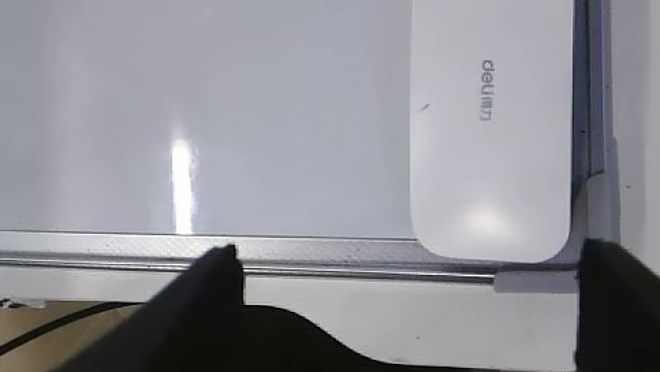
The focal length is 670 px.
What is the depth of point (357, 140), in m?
0.329
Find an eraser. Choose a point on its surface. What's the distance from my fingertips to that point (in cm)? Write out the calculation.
Where the fingertips would meet: pixel (406, 285), depth ≈ 12.1 cm
Eraser: pixel (495, 88), depth ≈ 28.0 cm
Ahead = object depth − fingertip depth = 28.0 − 12.1 = 15.9 cm
Right of the fingertips ≈ 3.6 cm
Down from the fingertips ≈ -4.9 cm
Distance = √(ahead² + right² + down²) = √(15.9² + 3.6² + (-4.9)²) = 17.0 cm
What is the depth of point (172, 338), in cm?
8.8
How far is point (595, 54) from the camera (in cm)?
30.0
